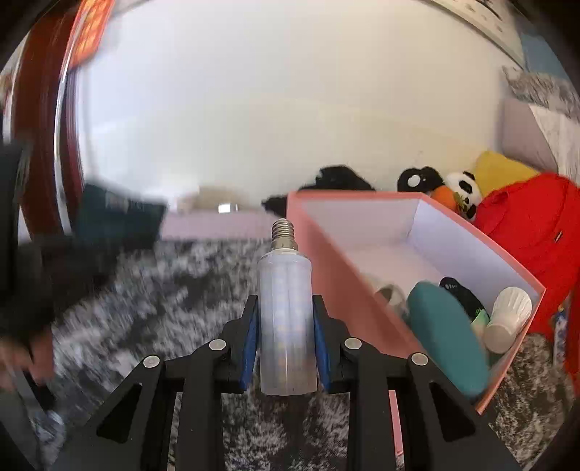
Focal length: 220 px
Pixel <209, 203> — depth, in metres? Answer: 0.685 metres
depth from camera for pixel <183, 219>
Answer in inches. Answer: 20.7 inches
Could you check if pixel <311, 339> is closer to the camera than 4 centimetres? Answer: no
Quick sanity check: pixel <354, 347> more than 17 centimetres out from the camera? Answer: no
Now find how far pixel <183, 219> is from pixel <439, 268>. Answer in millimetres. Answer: 582 millimetres
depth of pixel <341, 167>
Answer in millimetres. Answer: 601 millimetres
